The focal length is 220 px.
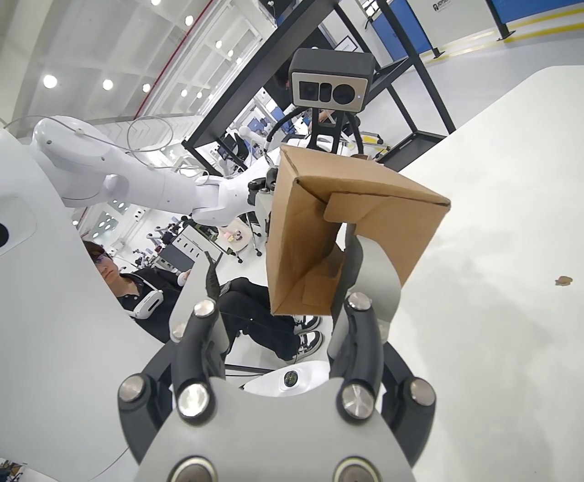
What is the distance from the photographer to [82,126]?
0.359 metres

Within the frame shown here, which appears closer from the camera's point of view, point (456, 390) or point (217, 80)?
point (456, 390)

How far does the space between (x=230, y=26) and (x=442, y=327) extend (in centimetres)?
625.4

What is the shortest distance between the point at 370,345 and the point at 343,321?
1.3 cm

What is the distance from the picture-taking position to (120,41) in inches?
145.44

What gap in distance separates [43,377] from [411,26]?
13.919ft

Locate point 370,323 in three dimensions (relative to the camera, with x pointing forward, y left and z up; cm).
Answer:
(7.4, -3.1, -2.9)

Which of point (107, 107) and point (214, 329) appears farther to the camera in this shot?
point (107, 107)

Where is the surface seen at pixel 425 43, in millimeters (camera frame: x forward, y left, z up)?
(2629, -1948, 2597)

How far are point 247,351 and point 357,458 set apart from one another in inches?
61.54

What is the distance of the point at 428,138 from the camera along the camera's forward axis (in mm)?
898

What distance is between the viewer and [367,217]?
0.352 feet

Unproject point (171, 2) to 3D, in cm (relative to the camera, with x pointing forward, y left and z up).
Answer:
(365.6, 195.6, 433.2)

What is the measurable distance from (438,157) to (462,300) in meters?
0.342

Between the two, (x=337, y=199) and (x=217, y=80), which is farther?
(x=217, y=80)

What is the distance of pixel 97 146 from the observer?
368mm

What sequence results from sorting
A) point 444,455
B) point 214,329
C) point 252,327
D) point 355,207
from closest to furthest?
point 214,329, point 355,207, point 444,455, point 252,327

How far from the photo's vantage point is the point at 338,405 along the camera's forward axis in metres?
0.054

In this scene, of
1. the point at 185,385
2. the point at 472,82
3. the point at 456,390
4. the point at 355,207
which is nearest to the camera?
the point at 185,385

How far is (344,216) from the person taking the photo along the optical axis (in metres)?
0.106

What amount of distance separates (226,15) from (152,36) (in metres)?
1.571

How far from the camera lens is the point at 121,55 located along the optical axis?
3940 millimetres

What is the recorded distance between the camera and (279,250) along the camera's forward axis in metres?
0.118
